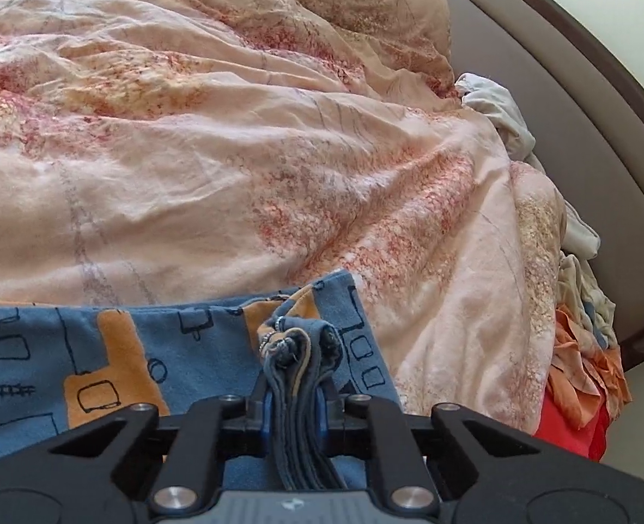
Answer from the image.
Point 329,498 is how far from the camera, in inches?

2.4 inches.

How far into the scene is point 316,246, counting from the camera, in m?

0.247 meters.

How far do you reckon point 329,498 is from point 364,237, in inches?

9.3 inches.

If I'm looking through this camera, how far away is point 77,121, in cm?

18.8 centimeters.

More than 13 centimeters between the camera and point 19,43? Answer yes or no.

Yes.

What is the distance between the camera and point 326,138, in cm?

29.4 centimeters.

